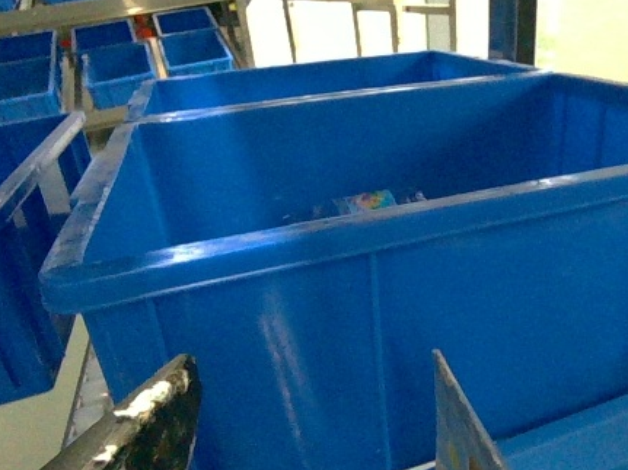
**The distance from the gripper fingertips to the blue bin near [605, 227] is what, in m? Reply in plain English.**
Distance is 0.246 m.

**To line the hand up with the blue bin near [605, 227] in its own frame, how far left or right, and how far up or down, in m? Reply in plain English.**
You'd move 0.108 m to the right and 0.087 m down.

